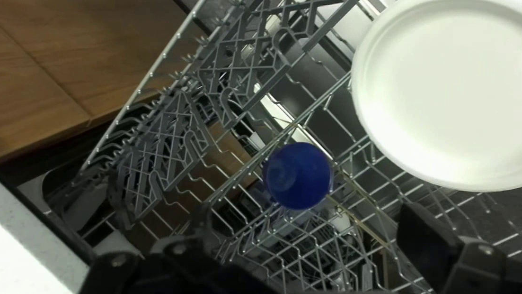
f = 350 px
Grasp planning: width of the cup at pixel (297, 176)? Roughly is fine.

about 8 cm

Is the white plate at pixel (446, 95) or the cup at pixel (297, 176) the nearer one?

the white plate

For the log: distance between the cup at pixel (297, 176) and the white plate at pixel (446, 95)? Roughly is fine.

about 17 cm

